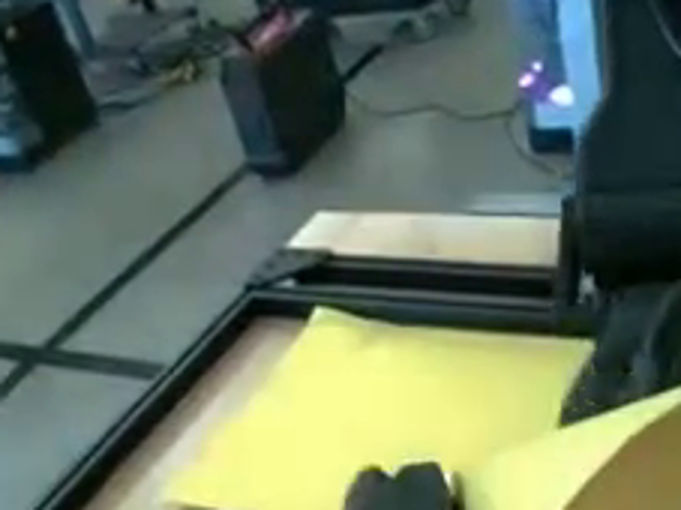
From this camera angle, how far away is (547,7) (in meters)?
2.81

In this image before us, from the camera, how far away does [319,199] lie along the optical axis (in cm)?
295.7

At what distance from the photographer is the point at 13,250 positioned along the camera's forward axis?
321.8cm

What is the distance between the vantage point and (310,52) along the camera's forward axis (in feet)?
10.78

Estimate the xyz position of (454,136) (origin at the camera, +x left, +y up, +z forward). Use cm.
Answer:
(-35.9, 36.7, 310.1)

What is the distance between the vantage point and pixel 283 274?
2.894 feet

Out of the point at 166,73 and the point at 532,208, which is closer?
the point at 532,208

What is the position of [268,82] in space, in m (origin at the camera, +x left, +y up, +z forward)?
(0.225, 0.535, 3.116)

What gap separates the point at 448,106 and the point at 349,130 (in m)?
0.34

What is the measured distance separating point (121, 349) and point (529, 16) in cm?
154.7

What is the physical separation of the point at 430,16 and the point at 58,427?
2.56 metres

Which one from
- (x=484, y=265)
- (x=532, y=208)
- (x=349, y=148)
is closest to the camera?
(x=484, y=265)

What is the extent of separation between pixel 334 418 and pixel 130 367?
5.841ft

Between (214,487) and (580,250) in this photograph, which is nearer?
(580,250)

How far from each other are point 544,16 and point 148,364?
1507 mm

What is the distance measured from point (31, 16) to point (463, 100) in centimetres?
170.8

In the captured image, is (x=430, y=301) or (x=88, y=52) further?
(x=88, y=52)

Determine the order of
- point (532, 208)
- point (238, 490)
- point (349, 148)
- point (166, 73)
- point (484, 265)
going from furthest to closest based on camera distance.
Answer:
point (166, 73)
point (349, 148)
point (532, 208)
point (484, 265)
point (238, 490)

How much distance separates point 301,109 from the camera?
3.23 meters

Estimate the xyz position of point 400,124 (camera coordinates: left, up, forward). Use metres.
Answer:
(-0.201, 0.430, 3.309)

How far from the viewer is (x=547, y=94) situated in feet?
9.20

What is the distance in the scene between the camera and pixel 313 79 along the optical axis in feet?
10.77

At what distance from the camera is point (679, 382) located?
302 mm
